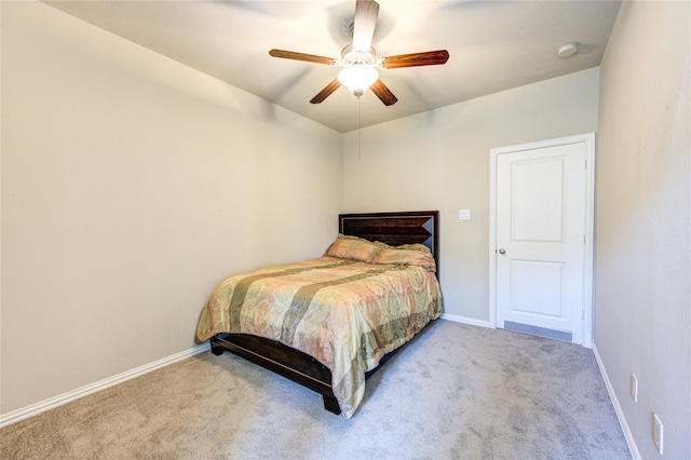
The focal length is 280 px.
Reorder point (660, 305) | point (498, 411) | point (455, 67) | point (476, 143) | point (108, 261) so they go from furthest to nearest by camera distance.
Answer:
point (476, 143)
point (455, 67)
point (108, 261)
point (498, 411)
point (660, 305)

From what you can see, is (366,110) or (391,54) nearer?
(391,54)

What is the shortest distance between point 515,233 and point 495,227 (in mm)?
204

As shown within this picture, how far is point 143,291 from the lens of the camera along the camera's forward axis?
226 cm

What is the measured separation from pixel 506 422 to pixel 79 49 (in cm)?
366

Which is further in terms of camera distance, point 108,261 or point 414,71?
point 414,71

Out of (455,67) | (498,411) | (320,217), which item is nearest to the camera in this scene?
(498,411)

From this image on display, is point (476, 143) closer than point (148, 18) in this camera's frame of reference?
No

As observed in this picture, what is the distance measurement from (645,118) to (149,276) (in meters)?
3.30

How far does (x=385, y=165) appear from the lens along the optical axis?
389 centimetres

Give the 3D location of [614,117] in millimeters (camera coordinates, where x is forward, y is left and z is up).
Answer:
(1957, -1872, 784)

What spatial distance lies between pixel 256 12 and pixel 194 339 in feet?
8.81

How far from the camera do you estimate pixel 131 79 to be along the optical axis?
2.19 m

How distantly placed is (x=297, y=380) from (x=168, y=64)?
276cm

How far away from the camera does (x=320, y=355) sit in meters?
1.78

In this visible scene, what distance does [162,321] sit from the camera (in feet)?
7.80

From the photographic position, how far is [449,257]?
338 centimetres

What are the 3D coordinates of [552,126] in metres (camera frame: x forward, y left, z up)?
(2.76, -2.03, 1.01)

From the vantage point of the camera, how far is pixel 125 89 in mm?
2158

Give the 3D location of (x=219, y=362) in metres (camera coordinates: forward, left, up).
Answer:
(2.44, 1.09, -1.15)

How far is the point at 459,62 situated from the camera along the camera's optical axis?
245cm

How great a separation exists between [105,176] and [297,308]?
5.58 feet

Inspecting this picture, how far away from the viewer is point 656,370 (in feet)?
3.73
